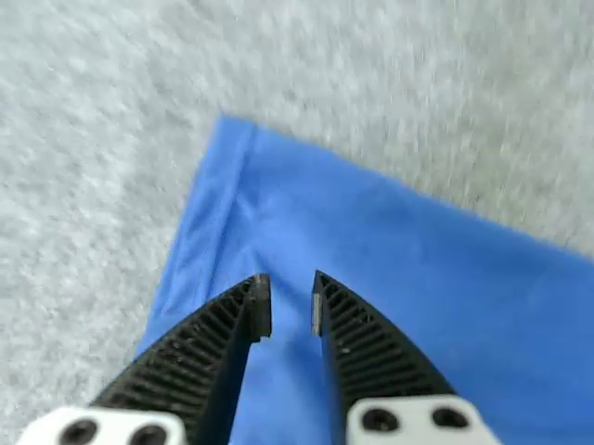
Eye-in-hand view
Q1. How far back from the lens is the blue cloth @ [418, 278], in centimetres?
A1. 19.5 cm

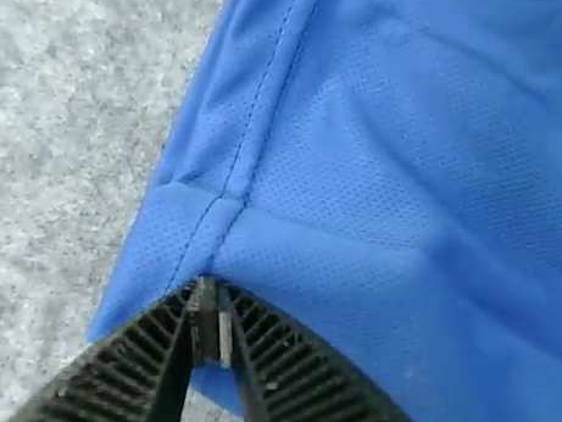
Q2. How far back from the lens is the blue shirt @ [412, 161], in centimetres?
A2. 13.6 cm

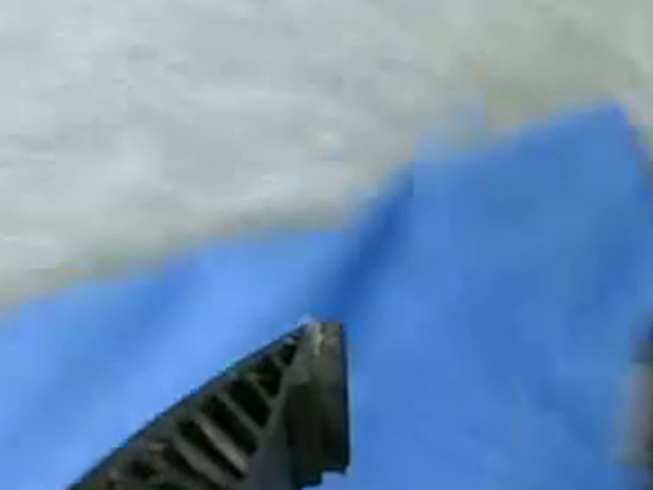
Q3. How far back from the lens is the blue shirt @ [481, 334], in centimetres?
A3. 22.6 cm

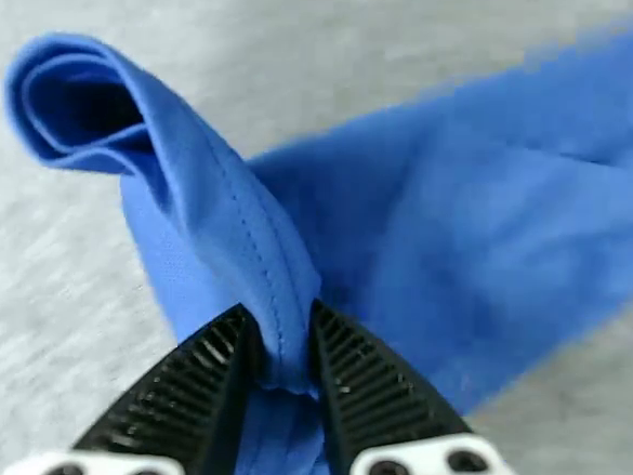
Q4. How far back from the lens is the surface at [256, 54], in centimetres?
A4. 20.1 cm

